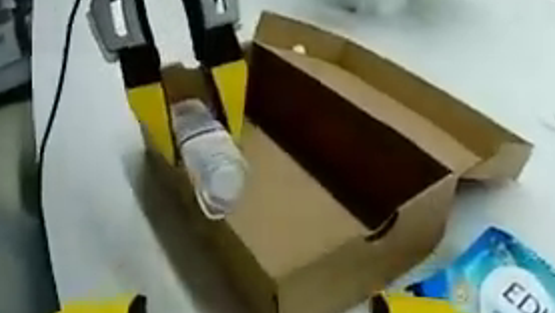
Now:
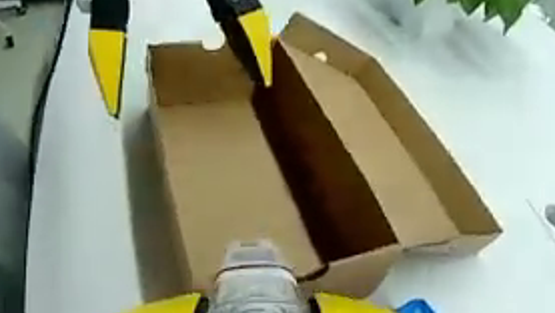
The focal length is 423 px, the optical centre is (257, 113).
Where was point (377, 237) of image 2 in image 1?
[425, 178]
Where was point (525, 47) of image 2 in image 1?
out of view
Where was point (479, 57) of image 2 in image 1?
[441, 19]
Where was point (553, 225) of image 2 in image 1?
out of view
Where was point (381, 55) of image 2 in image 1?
[354, 36]
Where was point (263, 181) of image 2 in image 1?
[285, 177]
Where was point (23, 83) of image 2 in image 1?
[4, 182]
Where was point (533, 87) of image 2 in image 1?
[501, 27]
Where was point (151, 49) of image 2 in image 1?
hidden
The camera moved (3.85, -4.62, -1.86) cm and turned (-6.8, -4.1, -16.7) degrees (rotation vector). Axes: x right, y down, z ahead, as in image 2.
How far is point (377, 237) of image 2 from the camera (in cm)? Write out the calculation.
Same point in image 1: (425, 178)
Lens distortion: too large to triangulate
Estimated depth ≈ 31.3 cm
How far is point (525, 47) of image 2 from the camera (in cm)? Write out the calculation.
Same point in image 1: out of view, so can't triangulate
Estimated depth ≈ 81.4 cm
